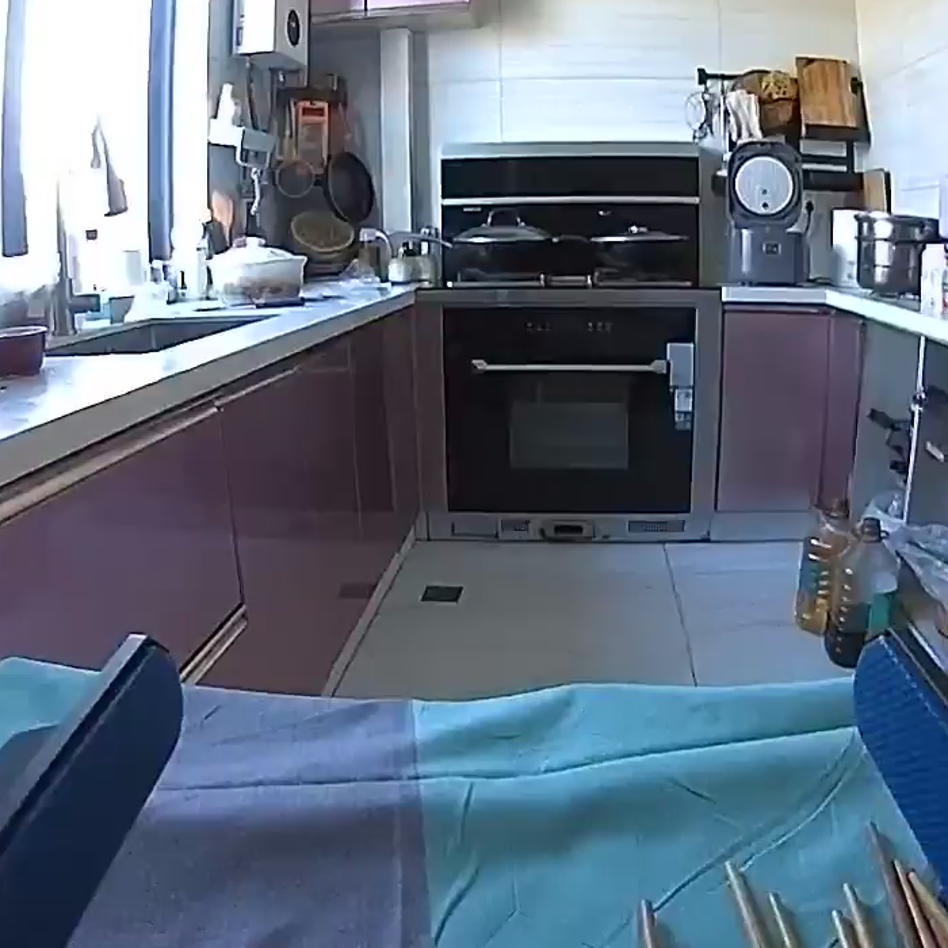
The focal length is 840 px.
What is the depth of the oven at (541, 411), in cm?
268.8
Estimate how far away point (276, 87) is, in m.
2.754
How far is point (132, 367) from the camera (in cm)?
106.2
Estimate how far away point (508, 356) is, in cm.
262.7
